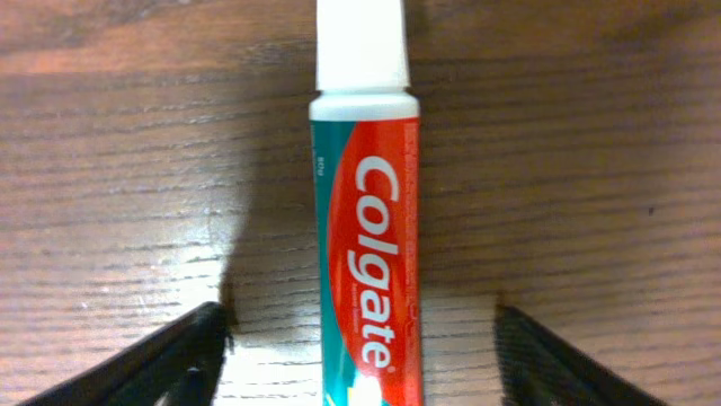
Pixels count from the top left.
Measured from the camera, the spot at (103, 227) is 9.5 cm away.
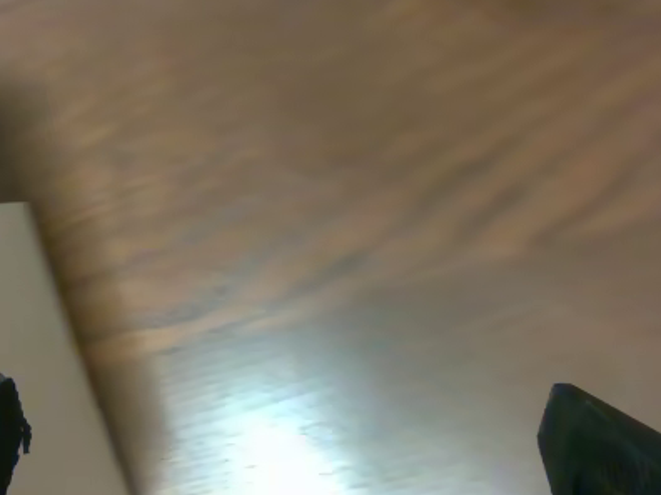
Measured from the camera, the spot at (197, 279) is 26.5 cm away.
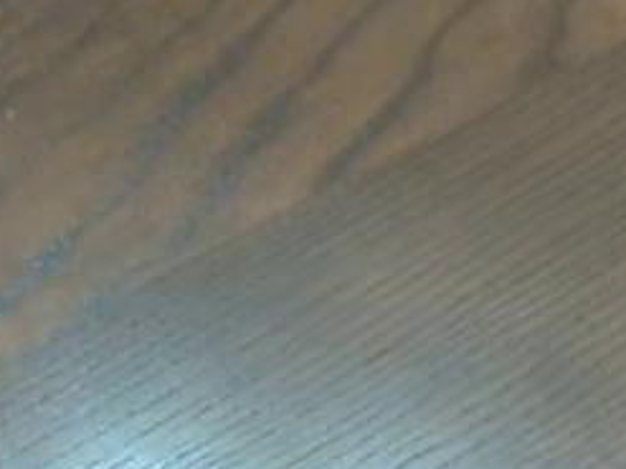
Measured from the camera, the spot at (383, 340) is 25.1 cm away.
